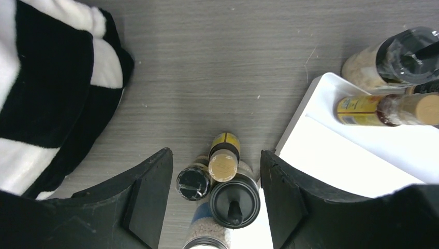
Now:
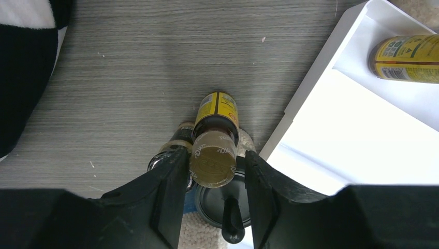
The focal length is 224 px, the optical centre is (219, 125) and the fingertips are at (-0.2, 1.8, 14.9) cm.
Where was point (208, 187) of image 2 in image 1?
[219, 182]
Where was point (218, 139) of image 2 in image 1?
[225, 152]
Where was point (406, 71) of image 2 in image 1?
[354, 118]
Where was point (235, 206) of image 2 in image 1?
[237, 206]
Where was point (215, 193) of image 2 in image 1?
[223, 197]
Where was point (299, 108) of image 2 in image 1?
[284, 143]
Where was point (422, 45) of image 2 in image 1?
[359, 101]
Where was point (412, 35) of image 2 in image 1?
[358, 95]
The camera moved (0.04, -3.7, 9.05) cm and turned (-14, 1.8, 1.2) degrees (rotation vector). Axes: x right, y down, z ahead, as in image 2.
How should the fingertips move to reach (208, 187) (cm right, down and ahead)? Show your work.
In image 1: (219, 182)
Lens distortion: small
With the camera's turn undone = (219, 182) rotated by (14, -1.8, -1.2) degrees = (213, 126)
Shift in y = 126 - 187 = -61 px
Pixels from centre = 126 - 125 = 1 px
Depth = (focal length · move down - pixels from centre · move ahead) / shift = (224 · (-3.7) - 1 · 9.05) / (-61) = (-828.8 - 9.05) / (-61) = -837.85 / (-61) = 13.7 cm
Right of the camera = (x - centre x) · depth / focal length = (208 - 219) · 13.7 / 224 = -0.7 cm
Down from the camera = (y - centre y) · depth / focal length = (187 - 125) · 13.7 / 224 = 3.8 cm
From the fingertips = (right, down, depth) - fingertips = (-0.7, 3.8, 13.7) - (-0.2, 1.8, 14.9) = (-0.5, 2.0, -1.2) cm
Is that point where the fingertips would close? yes
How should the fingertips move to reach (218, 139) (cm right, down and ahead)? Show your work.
In image 1: (225, 152)
Lens distortion: small
With the camera's turn undone = (225, 152) rotated by (14, -1.8, -1.2) degrees = (218, 97)
Shift in y = 97 - 139 = -42 px
Pixels from centre = 97 - 125 = -28 px
Depth = (focal length · move down - pixels from centre · move ahead) / shift = (224 · (-3.7) - (-28) · 9.05) / (-42) = (-828.8 - (-253.4)) / (-42) = -575.4 / (-42) = 13.7 cm
Right of the camera = (x - centre x) · depth / focal length = (218 - 219) · 13.7 / 224 = -0.1 cm
Down from the camera = (y - centre y) · depth / focal length = (139 - 125) · 13.7 / 224 = 0.9 cm
From the fingertips = (right, down, depth) - fingertips = (-0.1, 0.9, 13.7) - (-0.2, 1.8, 14.9) = (0.1, -0.9, -1.2) cm
Is that point where the fingertips would close? maybe
